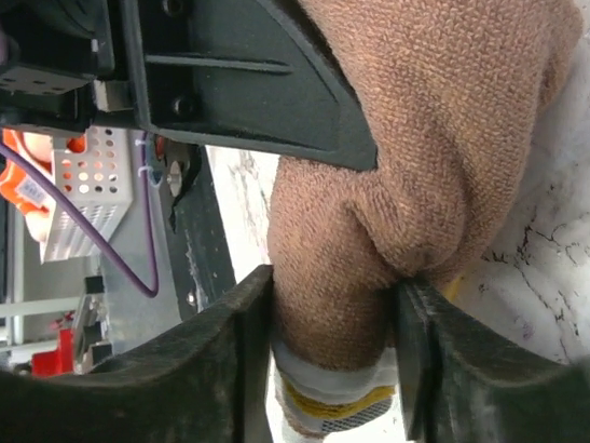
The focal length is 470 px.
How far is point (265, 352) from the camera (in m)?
0.132
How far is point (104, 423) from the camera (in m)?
0.049
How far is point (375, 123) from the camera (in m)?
0.104
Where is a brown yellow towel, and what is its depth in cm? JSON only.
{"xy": [450, 27], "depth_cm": 9.4}
